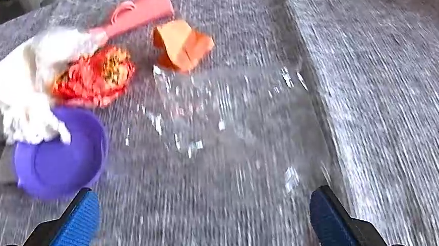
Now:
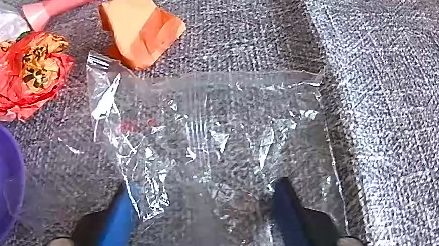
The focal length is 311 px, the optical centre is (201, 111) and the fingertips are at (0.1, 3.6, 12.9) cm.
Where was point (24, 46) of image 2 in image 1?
[102, 55]
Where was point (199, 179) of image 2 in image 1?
[228, 135]
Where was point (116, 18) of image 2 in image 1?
[166, 37]
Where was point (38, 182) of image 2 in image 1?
[114, 149]
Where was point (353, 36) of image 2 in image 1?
[330, 42]
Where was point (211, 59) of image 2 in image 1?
[232, 63]
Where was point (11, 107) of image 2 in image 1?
[95, 97]
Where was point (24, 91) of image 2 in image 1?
[105, 86]
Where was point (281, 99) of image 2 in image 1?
[279, 83]
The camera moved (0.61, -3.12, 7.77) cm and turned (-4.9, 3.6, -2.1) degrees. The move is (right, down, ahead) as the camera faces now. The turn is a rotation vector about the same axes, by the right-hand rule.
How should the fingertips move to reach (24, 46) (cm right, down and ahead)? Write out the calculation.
Match in image 1: (102, 55)
Lens distortion: too large to triangulate
Depth by eye ≈ 14.9 cm
Right of the camera ≈ -9.8 cm
Down from the camera ≈ -3.6 cm
Offset = (right, down, depth) - fingertips = (-9.8, -3.6, 14.9) - (0.1, 3.6, 12.9) = (-9.9, -7.2, 2.0) cm
Would the fingertips close on that exact spot? no
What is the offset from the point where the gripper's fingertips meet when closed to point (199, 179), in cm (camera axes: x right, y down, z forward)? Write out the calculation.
Match in image 1: (228, 135)
Lens distortion: small
With the camera's turn undone = (228, 135) rotated by (4.9, -3.6, 2.1) degrees = (208, 109)
Shift in y = 109 - 179 = -70 px
Pixels from centre = 109 - 111 = -2 px
Depth = (focal length · move down - pixels from centre · move ahead) / shift = (311 · (-3.12) - (-2) · 7.77) / (-70) = (-970.32 - (-15.54)) / (-70) = -954.78 / (-70) = 13.6 cm
Right of the camera = (x - centre x) · depth / focal length = (199 - 201) · 13.6 / 311 = -0.1 cm
Down from the camera = (y - centre y) · depth / focal length = (179 - 111) · 13.6 / 311 = 3.0 cm
Offset = (right, down, depth) - fingertips = (-0.1, 3.0, 13.6) - (0.1, 3.6, 12.9) = (-0.2, -0.6, 0.7) cm
Would the fingertips close on that exact spot? maybe
